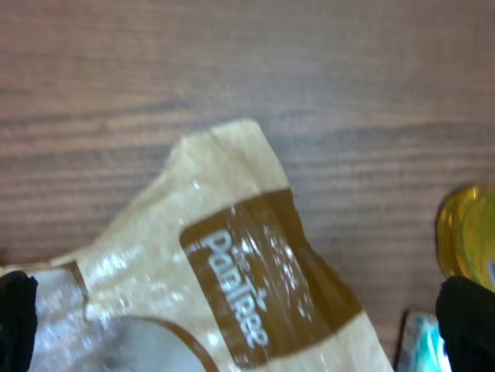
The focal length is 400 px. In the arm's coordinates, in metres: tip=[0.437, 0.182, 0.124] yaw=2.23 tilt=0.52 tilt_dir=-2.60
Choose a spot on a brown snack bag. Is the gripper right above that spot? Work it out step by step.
Brown snack bag: at (203, 266)
Where the gripper would land: (234, 242)
Gap right in the picture ~ -0.014 m
Gap up in the picture ~ -0.010 m
Picture right, in the arm's axes = (cos(yaw), sin(yaw)) = (cos(2.23), sin(2.23)) = (-0.612, 0.790)
Picture up, in the arm's axes = (-sin(yaw), cos(yaw)) = (-0.790, -0.612)
Move = gap right * picture right + gap up * picture up = -0.014 * (-0.612, 0.790) + (-0.010) * (-0.790, -0.612) = (0.016, -0.005) m
New position = tip + move = (0.437, 0.182) + (0.016, -0.005) = (0.453, 0.177) m
Length of the move = sqrt(0.016**2 + (-0.005)**2) = 0.017 m
Lined up (within 0.02 m)? 0.017 < 0.02, so yes
